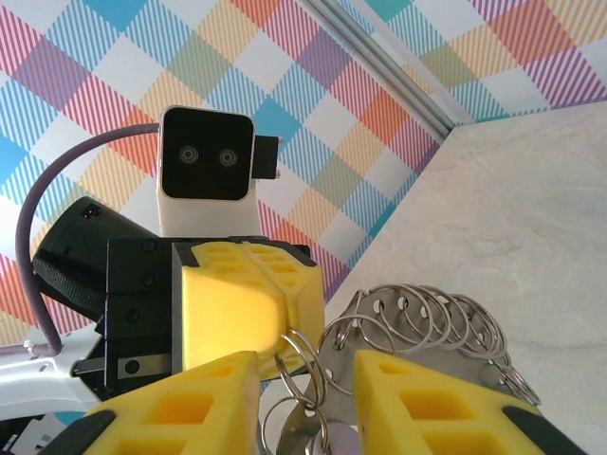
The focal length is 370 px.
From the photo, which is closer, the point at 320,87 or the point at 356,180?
the point at 320,87

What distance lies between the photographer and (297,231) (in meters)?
0.79

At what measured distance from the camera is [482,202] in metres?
0.56

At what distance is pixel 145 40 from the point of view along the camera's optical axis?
0.66 metres

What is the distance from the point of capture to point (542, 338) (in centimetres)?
36.8

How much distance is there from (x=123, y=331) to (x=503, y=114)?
734 mm

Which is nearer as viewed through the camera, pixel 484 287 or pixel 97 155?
pixel 484 287

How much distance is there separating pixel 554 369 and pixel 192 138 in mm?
376

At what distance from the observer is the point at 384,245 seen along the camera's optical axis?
716 mm

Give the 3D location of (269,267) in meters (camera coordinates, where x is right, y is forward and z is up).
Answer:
(-0.010, 0.132, -0.014)

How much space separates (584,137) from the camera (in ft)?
1.58

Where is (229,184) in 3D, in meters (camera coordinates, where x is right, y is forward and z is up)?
(-0.034, 0.179, 0.021)

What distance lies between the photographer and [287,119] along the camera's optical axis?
747 millimetres

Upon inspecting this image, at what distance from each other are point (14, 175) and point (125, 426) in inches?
29.54

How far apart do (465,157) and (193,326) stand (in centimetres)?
67.6

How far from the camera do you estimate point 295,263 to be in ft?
0.47

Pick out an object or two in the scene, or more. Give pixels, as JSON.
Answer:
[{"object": "key", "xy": [339, 444]}]

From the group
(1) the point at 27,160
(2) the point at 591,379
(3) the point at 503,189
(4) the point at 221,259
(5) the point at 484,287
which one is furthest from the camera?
(1) the point at 27,160
